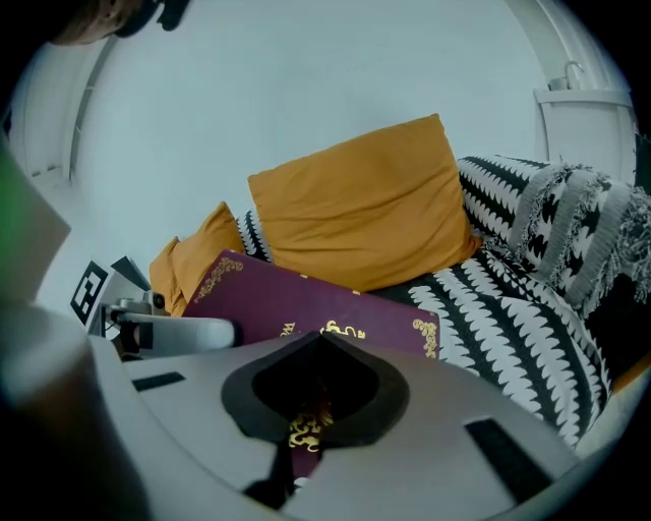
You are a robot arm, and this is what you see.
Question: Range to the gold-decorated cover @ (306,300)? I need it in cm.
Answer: 12.2 cm

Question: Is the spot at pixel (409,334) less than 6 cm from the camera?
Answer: no

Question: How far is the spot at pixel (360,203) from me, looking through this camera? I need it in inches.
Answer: 11.5 in

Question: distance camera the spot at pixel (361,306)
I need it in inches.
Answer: 4.9 in

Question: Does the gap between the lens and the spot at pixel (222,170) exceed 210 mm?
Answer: yes

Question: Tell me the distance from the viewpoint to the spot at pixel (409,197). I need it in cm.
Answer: 27.2 cm

